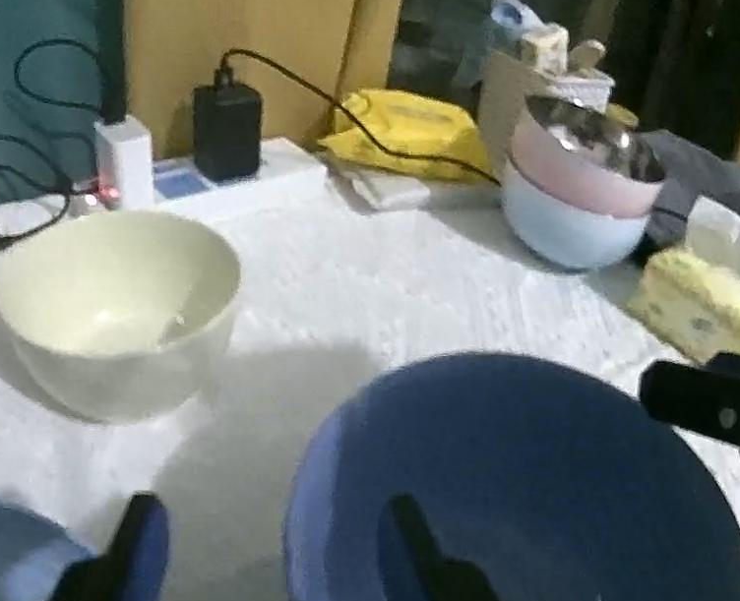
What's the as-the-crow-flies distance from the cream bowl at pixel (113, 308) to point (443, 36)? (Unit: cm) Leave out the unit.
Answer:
75.1
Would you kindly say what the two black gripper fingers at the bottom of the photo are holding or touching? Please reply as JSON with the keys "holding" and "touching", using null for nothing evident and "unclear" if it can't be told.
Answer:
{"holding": null, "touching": "unclear"}
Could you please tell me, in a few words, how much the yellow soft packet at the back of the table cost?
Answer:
Sorry, the photo can't show that.
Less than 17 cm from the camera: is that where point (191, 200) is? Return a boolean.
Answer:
false
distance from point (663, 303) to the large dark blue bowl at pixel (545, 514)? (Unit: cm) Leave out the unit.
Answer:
22.2
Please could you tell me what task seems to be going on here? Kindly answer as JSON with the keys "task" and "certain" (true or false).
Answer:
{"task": "moving or stacking bowls on a table", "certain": false}
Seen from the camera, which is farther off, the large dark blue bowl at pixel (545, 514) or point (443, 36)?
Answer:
point (443, 36)
